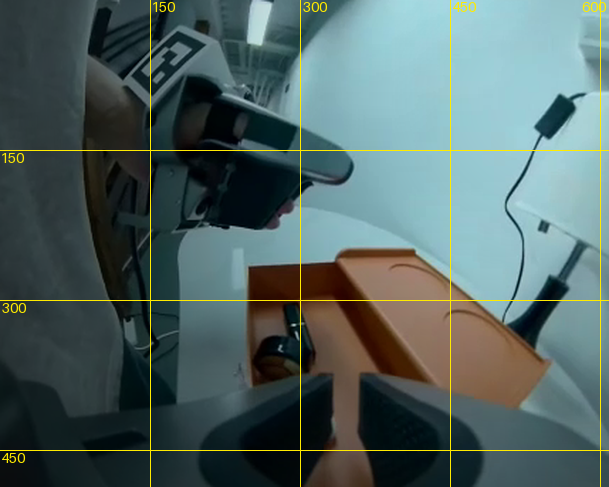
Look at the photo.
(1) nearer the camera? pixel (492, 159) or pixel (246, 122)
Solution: pixel (246, 122)
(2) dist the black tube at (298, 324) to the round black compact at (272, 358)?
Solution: 60 mm
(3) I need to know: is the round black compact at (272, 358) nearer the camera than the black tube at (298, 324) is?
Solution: yes
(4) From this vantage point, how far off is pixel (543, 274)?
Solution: 240 mm
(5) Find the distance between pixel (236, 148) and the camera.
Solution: 140 mm
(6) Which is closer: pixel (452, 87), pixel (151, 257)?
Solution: pixel (452, 87)
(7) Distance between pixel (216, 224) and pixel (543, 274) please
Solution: 516 mm
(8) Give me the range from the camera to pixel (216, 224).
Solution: 205 mm
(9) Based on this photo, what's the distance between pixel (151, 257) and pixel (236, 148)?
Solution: 2072 mm
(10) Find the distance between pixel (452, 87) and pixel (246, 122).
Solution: 632 mm
